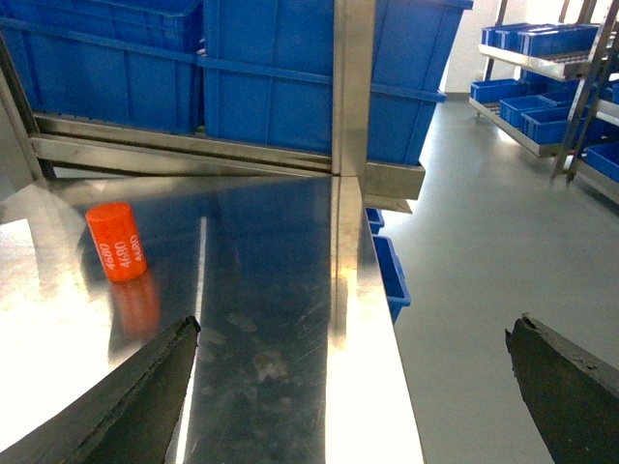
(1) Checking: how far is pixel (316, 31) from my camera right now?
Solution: 694mm
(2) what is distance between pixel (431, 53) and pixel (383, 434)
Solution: 665mm
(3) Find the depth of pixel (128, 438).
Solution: 75mm
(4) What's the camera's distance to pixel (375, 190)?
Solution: 823mm
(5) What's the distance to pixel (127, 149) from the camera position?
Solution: 743mm
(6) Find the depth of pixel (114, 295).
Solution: 436mm
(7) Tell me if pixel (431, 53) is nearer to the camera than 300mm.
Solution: no
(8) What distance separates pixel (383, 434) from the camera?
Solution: 293mm
